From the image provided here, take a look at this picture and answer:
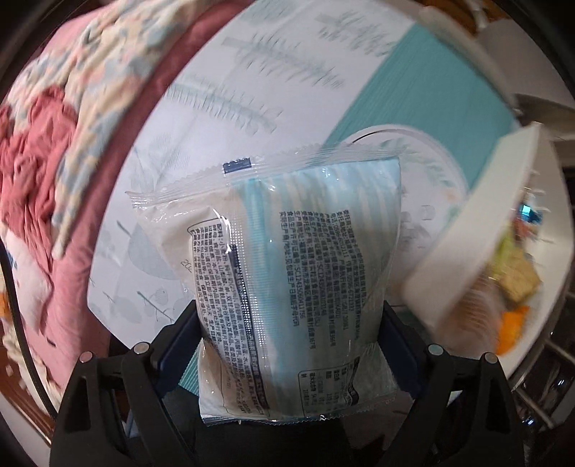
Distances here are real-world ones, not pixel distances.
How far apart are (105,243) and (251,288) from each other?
0.257 metres

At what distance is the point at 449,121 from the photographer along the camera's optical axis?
0.153 meters

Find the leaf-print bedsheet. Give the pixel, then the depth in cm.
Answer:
[223,118], 17.9 cm

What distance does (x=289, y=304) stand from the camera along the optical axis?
0.082 metres

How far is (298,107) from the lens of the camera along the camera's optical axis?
0.172 metres

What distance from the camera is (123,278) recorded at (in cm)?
22.1

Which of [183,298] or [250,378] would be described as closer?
[250,378]

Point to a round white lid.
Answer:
[428, 161]

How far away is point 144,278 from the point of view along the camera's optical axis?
0.721 ft

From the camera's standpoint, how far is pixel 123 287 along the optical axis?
223 millimetres

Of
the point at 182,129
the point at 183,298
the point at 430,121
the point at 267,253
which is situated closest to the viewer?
the point at 267,253

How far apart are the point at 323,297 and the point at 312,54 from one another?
0.225 meters

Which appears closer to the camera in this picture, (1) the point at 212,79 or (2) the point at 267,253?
(2) the point at 267,253

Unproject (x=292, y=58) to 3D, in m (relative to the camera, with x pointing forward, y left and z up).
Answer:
(0.163, -0.006, 0.185)

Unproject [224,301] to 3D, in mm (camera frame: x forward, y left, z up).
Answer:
(84, 25, -23)

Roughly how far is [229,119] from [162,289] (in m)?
0.193

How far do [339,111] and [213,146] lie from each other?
0.119 m

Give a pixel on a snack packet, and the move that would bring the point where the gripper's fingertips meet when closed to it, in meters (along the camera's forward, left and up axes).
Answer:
[284, 287], offset (-0.048, 0.000, 0.018)

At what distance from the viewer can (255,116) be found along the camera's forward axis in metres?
0.177

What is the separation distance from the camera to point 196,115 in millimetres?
179

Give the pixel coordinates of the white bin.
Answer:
(464, 230)

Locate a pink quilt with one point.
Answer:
[47, 151]
